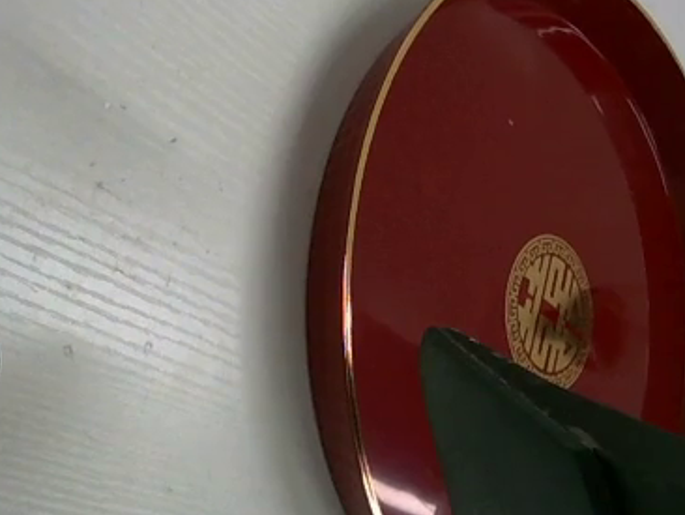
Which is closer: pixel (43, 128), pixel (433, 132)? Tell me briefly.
Of pixel (43, 128) and pixel (433, 132), the camera is closer to pixel (43, 128).
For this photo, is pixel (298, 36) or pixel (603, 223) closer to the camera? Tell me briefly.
Checking pixel (298, 36) against pixel (603, 223), the one with less depth is pixel (298, 36).
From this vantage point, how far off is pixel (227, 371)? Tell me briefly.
The camera sees pixel (227, 371) at a depth of 21.7cm.
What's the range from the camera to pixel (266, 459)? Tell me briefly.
The distance from the camera to pixel (266, 459) is 22.6cm.
